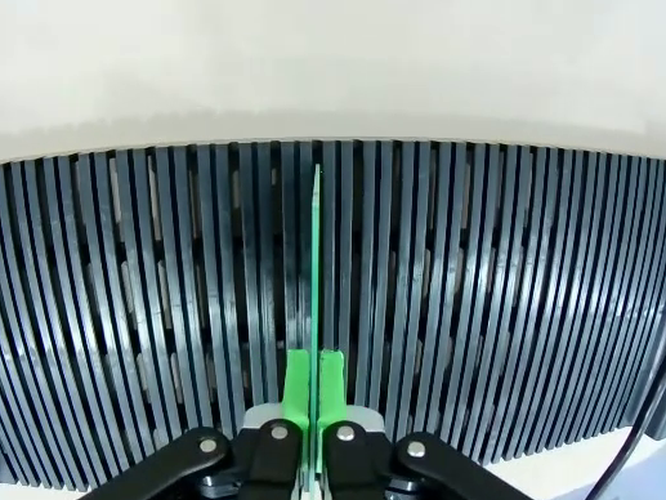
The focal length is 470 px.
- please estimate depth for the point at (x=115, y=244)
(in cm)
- 17.1 centimeters.
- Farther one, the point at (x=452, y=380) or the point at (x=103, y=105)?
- The point at (x=452, y=380).
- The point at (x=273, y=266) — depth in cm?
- 18.8 centimeters.
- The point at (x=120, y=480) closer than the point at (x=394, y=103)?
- Yes.
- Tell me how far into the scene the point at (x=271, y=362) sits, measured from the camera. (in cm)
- 19.9 centimeters.
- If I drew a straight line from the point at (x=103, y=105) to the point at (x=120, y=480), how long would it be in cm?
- 15.5 centimeters.
